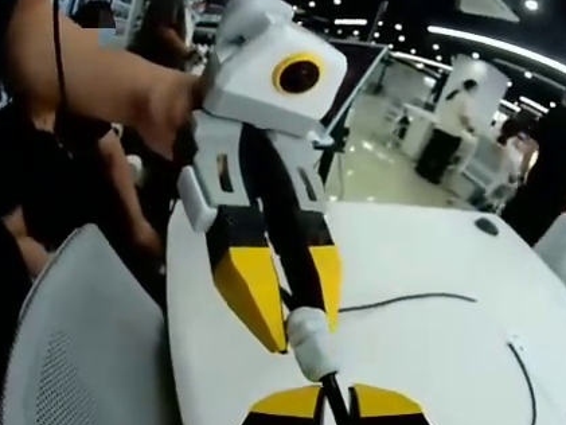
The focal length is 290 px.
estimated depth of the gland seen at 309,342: 0.11 meters
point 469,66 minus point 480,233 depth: 3.41 meters
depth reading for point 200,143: 0.14 meters
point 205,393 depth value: 0.26 meters
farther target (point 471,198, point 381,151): Point 381,151
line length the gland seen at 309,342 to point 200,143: 0.11 meters
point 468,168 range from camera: 2.51 meters
